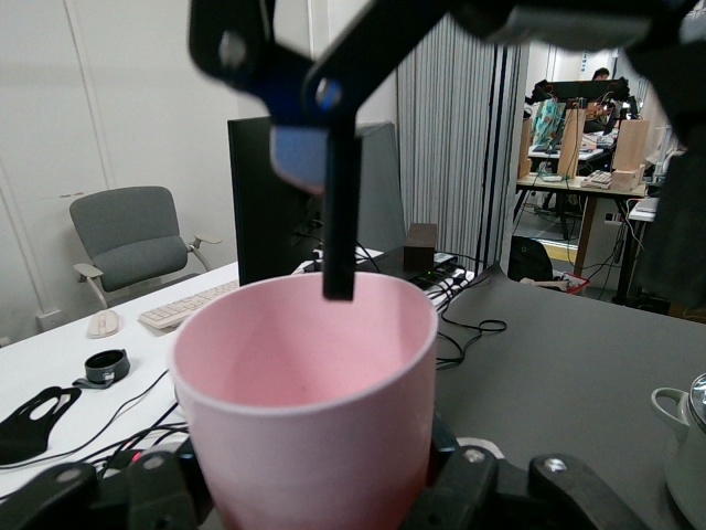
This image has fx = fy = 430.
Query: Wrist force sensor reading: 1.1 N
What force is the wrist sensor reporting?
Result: The wrist force sensor is reporting 1.1 N.
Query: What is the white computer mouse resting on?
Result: The mouse is on the white desk, to the left of the keyboard.
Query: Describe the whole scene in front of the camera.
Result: A pink cup is close to the camera, with black gripper parts around it and a dark bar hanging down over it. Behind it are a white desk with a keyboard, mouse and cables, a monitor, and a grey tabletop. An office chair stands by the white wall on the left, and another work area is visible in the background on the right.
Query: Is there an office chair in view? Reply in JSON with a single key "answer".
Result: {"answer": "yes"}
Query: What's the camera depth reading for the cup at 310,414 (mm)?
Result: 82
